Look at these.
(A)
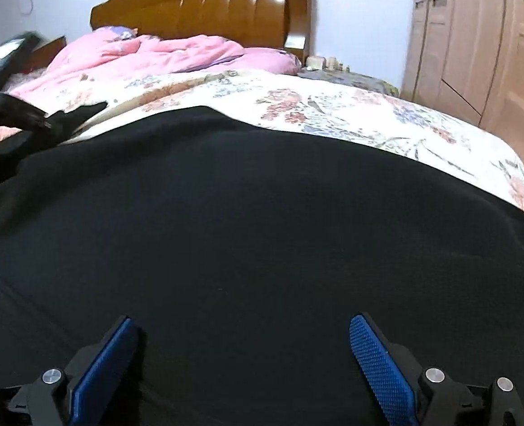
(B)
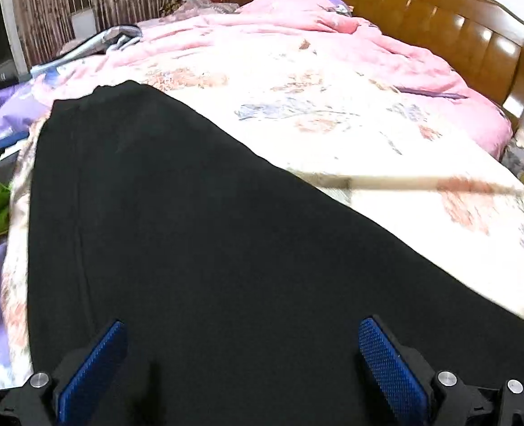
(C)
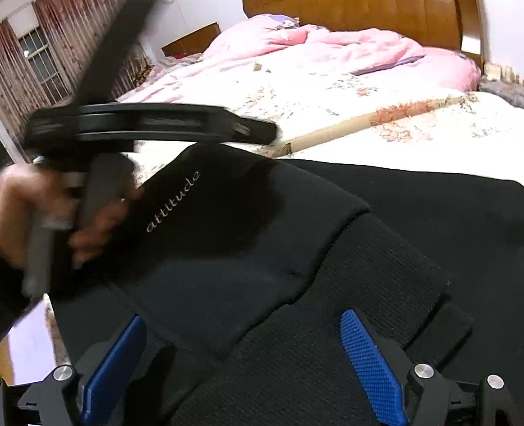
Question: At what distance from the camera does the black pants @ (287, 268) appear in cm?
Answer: 13.2

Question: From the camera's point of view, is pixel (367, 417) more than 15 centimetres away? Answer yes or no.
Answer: no

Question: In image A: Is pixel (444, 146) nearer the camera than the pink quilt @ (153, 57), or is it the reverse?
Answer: pixel (444, 146)

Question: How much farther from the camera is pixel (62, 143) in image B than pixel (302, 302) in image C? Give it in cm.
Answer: 12.6

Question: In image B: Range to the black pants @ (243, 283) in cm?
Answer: 15.4

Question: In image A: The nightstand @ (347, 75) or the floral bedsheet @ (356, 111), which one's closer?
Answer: floral bedsheet

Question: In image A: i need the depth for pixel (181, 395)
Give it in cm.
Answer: 8.6

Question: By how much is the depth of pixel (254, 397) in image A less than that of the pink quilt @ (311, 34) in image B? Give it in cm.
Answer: 83.8

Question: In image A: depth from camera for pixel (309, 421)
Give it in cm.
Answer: 7.9

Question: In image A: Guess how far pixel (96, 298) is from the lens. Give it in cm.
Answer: 11.8

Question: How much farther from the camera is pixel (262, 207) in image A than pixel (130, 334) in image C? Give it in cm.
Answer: 7.3

